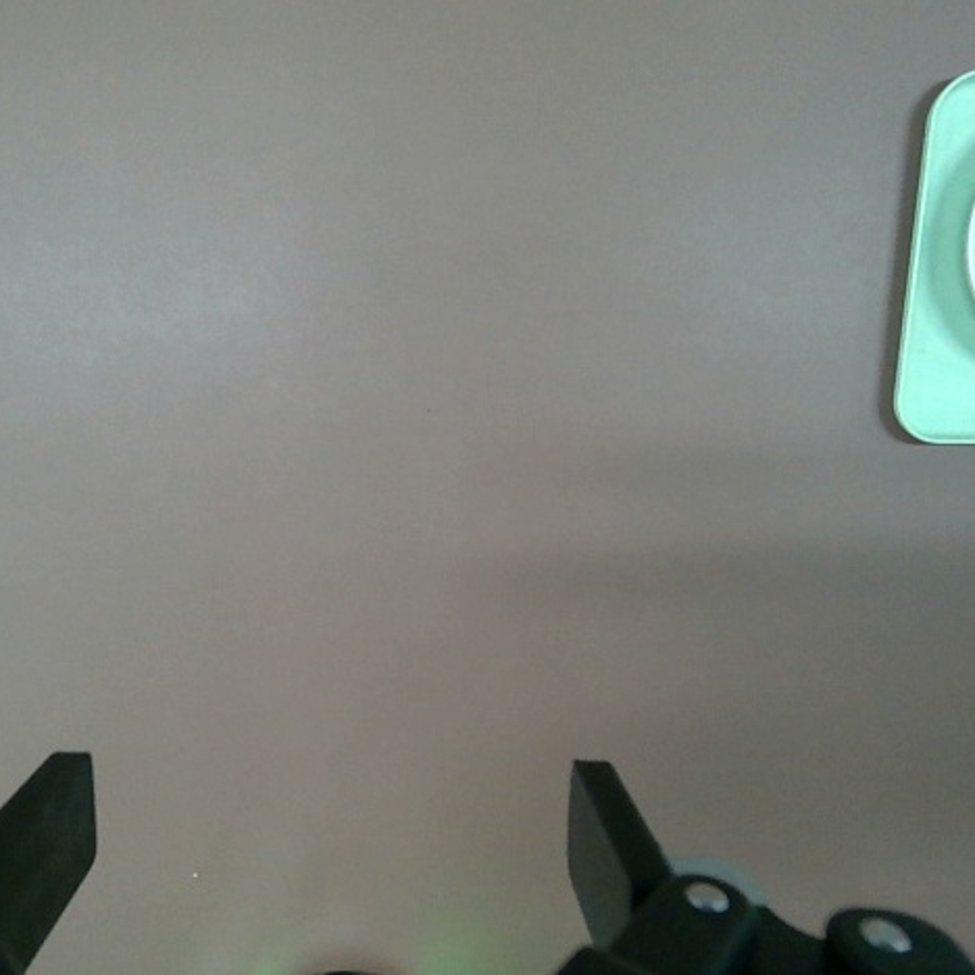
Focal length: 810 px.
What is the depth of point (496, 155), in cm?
59.8
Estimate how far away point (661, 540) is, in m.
0.638
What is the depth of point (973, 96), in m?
0.576
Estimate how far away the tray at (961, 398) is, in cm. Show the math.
True size ≈ 26.6 cm
Opposite edges: (968, 73), (968, 442)
Size in the image = 442 − 73 = 369 px
Depth = focal length × true size ÷ size in the image = 810 × 26.6 ÷ 369 = 58.4 cm
